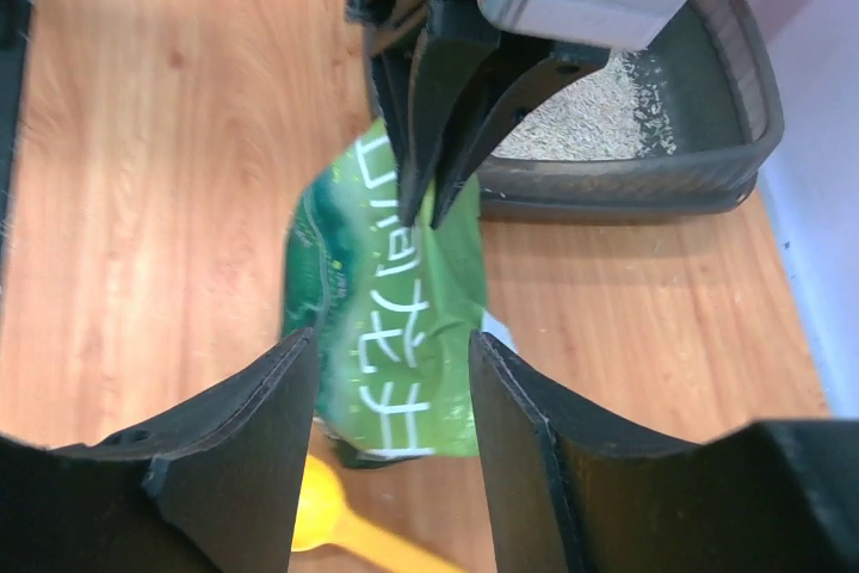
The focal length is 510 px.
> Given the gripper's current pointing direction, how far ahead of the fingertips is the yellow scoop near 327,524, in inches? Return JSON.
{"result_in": 0.3}
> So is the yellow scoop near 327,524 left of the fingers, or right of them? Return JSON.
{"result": "left"}
